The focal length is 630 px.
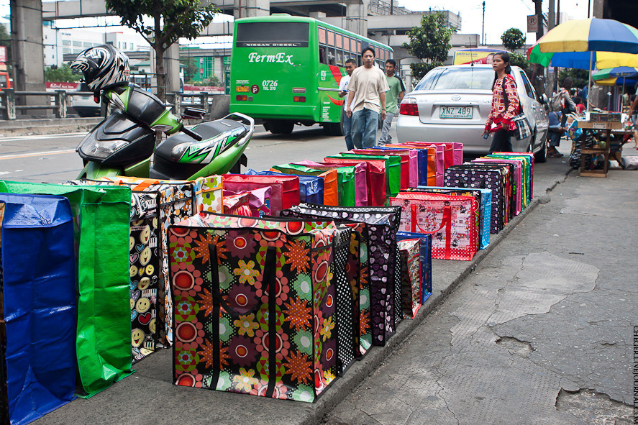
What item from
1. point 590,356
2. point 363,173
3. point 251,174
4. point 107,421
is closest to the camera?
point 107,421

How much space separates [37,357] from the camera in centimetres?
239

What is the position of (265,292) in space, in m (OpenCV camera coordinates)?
(-0.22, 0.33, 2.61)

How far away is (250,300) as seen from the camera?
8.66ft

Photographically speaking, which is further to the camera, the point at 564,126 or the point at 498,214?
the point at 564,126

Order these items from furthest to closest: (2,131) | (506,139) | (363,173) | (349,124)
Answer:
(2,131), (349,124), (506,139), (363,173)

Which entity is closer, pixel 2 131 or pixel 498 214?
pixel 498 214

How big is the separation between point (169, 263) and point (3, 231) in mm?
704

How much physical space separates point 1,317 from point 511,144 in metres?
7.82

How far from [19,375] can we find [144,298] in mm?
747

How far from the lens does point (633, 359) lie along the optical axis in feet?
10.8

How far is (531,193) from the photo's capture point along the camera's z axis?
26.4 feet

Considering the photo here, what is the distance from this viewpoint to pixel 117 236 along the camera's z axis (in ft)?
8.73

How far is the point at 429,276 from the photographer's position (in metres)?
4.10

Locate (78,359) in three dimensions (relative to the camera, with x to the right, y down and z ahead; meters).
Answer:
(-0.97, 0.59, 2.55)

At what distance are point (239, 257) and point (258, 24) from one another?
15.3 meters

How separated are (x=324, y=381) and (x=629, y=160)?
11.0 metres

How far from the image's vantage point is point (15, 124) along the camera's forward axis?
17.8 meters

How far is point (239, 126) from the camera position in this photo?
5.12m

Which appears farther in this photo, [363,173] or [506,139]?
[506,139]

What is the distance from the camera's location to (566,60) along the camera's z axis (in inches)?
574

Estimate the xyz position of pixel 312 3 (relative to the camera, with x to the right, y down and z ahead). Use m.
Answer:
(-0.40, -13.01, 39.59)

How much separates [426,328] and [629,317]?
4.21 feet
